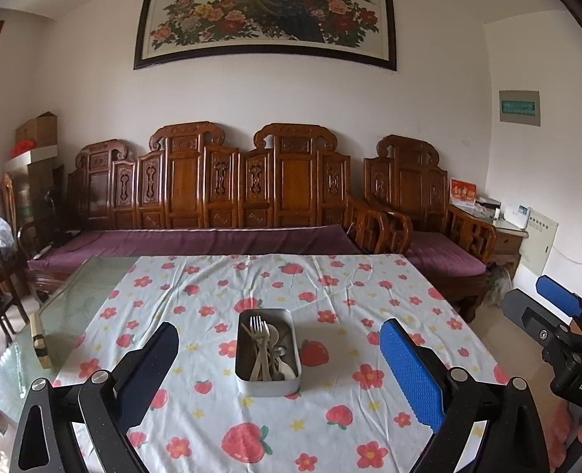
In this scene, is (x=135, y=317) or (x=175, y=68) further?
(x=175, y=68)

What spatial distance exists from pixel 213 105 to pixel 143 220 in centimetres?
88.6

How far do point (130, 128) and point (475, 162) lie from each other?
2.67m

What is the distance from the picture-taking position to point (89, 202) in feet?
4.65

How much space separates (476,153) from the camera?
1.61 m

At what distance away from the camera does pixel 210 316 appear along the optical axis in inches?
23.87

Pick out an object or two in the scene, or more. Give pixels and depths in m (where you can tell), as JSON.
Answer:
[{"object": "grey metal tin", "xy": [294, 342], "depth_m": 0.482}, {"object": "carved wooden sofa", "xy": [214, 187], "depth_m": 1.499}, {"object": "bare glass", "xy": [72, 301]}, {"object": "small brush-like block", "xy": [39, 340]}]

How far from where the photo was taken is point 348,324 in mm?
604

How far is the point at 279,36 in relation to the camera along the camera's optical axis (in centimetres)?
125.1

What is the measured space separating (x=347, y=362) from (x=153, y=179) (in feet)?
5.10

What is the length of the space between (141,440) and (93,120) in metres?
2.02

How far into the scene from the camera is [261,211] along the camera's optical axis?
1.54 meters

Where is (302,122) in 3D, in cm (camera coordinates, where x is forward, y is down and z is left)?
(150.1, -73.4, -8.0)

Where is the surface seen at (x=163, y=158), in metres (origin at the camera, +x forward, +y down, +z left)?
(1.434, -0.519, 0.819)

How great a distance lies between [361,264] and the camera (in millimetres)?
915

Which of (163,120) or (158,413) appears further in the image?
(163,120)

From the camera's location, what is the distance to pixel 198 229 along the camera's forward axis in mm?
1455

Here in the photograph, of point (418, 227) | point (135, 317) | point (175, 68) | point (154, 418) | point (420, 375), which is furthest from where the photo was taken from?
point (418, 227)
